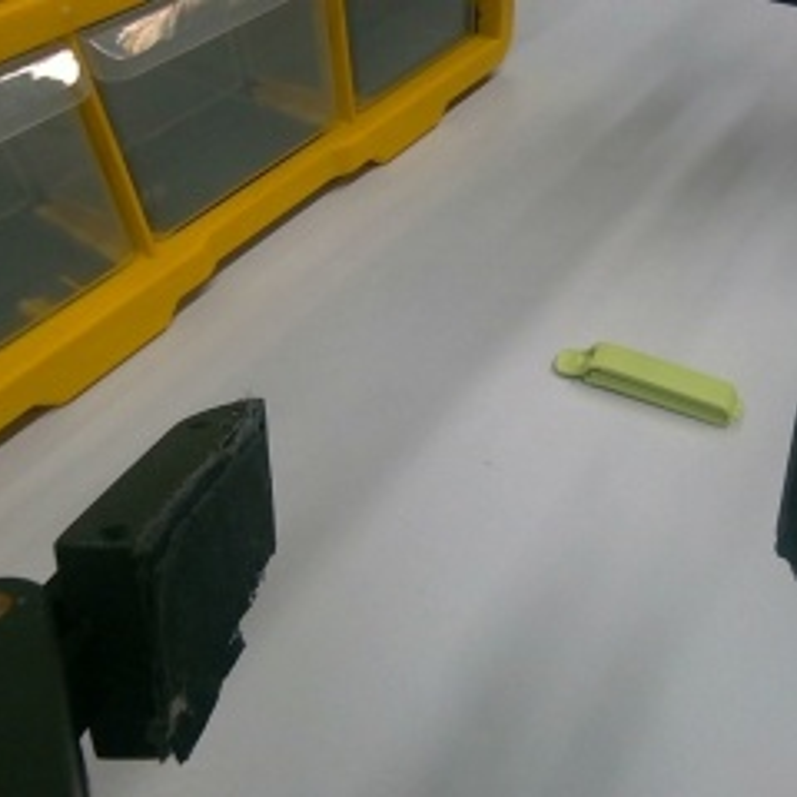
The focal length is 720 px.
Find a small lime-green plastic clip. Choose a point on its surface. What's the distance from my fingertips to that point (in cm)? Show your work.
Where the fingertips would meet: at (530, 439), depth ~ 11.2 cm
Small lime-green plastic clip: at (609, 366), depth ~ 25.7 cm
Forward = object depth - fingertip depth = 25.7 - 11.2 = 14.5 cm
Right of the fingertips ~ 4.2 cm
Down from the fingertips ~ -1.7 cm
Total distance = sqrt(forward**2 + right**2 + down**2) = sqrt(14.5**2 + 4.2**2 + (-1.7)**2) = 15.2 cm
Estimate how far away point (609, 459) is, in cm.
24.5
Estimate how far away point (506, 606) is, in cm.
21.0
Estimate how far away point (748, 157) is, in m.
0.37
